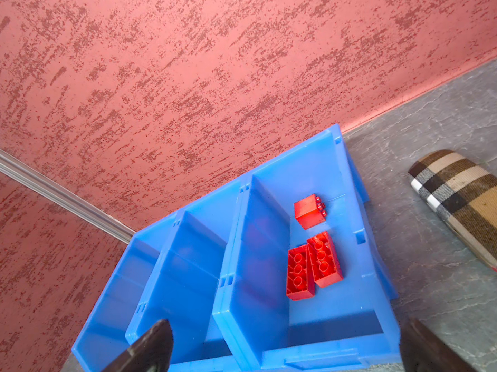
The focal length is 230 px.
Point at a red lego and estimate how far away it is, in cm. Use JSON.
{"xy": [308, 209], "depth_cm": 35.6}
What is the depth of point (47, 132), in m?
0.562
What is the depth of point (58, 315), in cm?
62.8
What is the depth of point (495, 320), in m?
0.201
